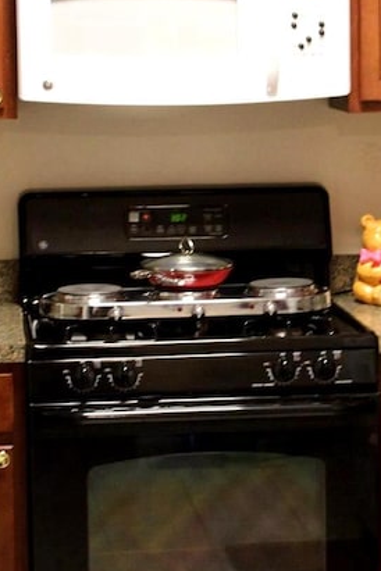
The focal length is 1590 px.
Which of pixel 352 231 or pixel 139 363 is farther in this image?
pixel 352 231

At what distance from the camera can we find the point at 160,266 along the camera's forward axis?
3.64 metres

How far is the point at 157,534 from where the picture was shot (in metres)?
3.39

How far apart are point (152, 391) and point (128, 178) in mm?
731

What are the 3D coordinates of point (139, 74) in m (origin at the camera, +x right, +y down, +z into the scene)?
(-0.11, -0.46, 3.47)

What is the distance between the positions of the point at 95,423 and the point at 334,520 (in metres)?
0.55

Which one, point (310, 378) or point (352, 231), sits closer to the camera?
point (310, 378)

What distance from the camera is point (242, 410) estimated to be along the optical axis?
3.34 m

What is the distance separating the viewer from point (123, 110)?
12.7 ft

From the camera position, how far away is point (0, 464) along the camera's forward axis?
11.0ft

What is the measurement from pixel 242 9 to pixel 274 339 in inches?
28.9

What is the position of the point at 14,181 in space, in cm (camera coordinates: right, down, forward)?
(-42, -25, 386)

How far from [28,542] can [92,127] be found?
103cm

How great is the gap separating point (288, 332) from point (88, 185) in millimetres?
730

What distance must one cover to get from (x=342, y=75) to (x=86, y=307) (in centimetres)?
76

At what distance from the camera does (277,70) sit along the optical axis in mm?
3484

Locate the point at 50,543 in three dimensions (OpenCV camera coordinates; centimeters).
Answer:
(-29, 54, 336)

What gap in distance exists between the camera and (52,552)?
336 centimetres

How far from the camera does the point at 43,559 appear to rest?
337cm

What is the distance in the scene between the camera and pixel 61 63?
3.45 metres
